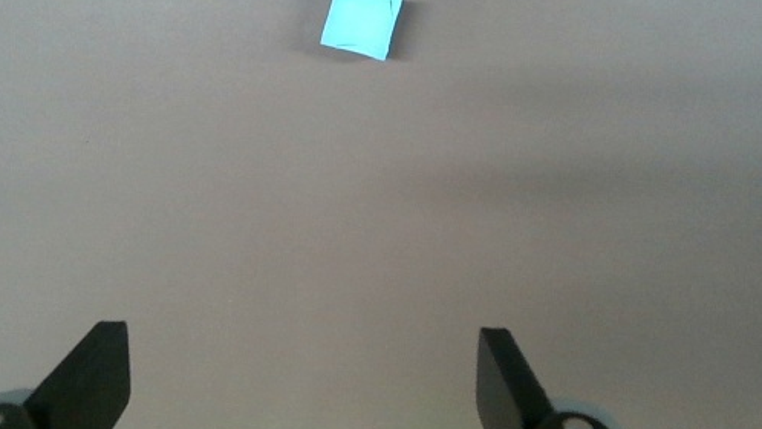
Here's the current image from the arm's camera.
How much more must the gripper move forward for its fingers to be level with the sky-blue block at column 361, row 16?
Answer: That'd be 387 millimetres.
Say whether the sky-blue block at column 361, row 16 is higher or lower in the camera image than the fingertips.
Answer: In the camera image, the sky-blue block at column 361, row 16 appears higher than the fingertips.
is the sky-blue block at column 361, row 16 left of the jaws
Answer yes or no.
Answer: no
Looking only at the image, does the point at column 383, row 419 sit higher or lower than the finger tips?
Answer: In the image, the point at column 383, row 419 appears lower than the finger tips.
